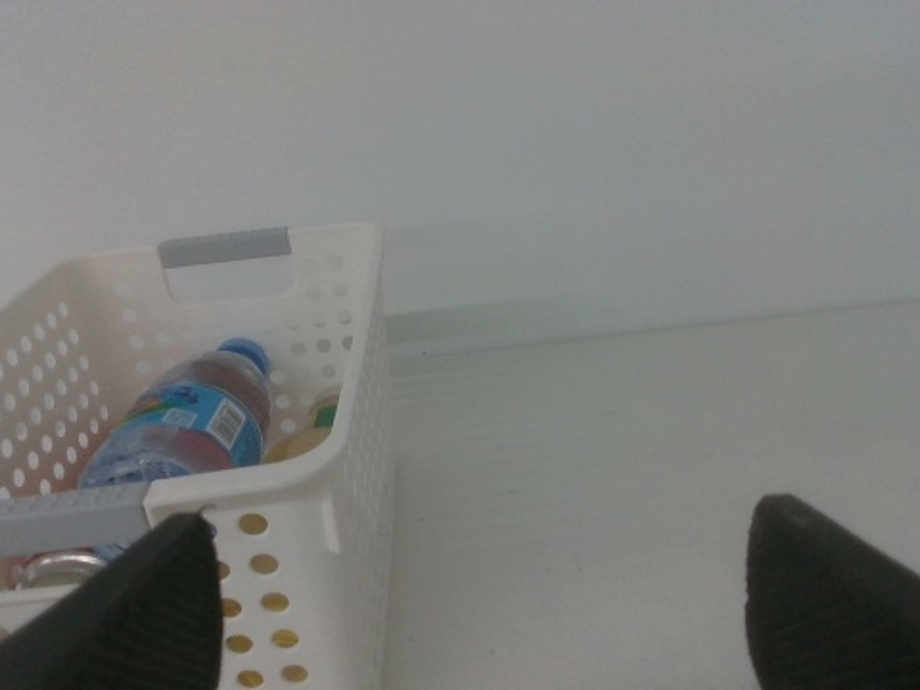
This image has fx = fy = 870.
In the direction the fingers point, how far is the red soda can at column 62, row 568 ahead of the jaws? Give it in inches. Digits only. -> 4
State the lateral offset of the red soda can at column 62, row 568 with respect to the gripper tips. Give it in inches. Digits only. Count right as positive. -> -5
